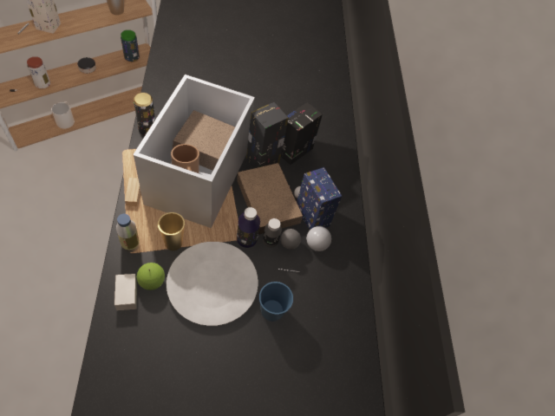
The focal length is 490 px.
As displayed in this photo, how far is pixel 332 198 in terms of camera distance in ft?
4.102

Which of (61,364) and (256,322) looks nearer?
(256,322)

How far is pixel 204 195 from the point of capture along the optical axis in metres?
1.215

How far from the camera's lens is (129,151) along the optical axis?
1.445m

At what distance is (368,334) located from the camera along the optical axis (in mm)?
1232

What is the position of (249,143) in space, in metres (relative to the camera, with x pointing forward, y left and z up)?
(1.412, 0.081, 0.185)

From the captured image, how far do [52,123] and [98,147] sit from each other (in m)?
0.294

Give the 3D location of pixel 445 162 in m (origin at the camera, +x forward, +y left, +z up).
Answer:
(2.821, -0.962, 0.261)

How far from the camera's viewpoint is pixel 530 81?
3.297 m

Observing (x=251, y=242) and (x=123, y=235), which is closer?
(x=123, y=235)

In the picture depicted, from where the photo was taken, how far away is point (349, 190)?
57.70 inches

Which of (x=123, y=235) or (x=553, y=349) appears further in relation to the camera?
(x=553, y=349)

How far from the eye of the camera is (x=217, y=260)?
4.220 ft

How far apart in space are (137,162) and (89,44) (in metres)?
2.155

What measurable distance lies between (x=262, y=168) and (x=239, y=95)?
22.0cm

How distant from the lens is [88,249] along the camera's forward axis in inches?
89.43

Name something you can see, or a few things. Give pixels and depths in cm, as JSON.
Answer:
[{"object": "box", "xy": [270, 196], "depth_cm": 137.0}]

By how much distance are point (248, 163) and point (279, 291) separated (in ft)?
1.442
